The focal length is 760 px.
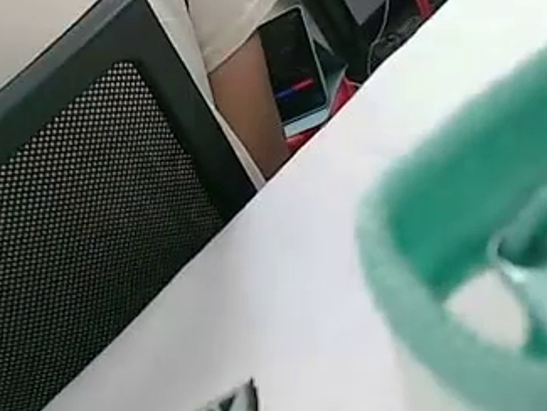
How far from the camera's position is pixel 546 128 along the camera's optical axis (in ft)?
0.277

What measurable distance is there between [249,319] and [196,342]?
3.6 cm

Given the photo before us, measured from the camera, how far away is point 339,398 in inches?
12.76

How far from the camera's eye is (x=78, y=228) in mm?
479

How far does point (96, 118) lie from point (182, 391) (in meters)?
0.172

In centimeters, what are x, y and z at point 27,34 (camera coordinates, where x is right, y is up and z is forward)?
(-17.3, 11.9, 55.4)

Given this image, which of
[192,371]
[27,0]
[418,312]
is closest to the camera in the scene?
[418,312]

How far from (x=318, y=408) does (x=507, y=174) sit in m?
0.259

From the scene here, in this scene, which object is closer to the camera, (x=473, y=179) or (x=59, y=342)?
(x=473, y=179)

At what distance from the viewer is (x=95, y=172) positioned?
472 mm

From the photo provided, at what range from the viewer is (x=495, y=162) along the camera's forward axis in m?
0.083

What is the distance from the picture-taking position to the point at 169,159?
0.503 m

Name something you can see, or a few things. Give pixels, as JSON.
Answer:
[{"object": "mesh-backed chair", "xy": [15, 245]}]

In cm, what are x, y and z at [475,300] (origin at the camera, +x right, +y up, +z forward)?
(8.8, -4.1, 32.8)

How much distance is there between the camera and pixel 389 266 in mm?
74

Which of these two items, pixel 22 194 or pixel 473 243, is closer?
pixel 473 243

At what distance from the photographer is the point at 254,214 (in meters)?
0.488

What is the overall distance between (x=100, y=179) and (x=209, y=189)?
0.084 m
